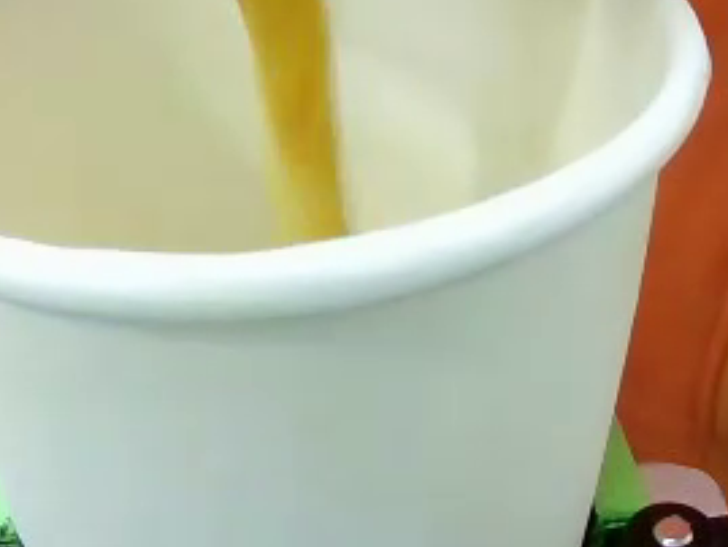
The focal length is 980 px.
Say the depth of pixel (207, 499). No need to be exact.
about 7 cm
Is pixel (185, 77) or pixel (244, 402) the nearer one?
pixel (244, 402)
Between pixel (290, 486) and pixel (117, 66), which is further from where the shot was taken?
pixel (117, 66)
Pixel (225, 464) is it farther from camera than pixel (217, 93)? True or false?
false
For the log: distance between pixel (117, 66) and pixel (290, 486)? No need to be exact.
about 7 cm
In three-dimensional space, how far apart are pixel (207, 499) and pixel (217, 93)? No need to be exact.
about 7 cm
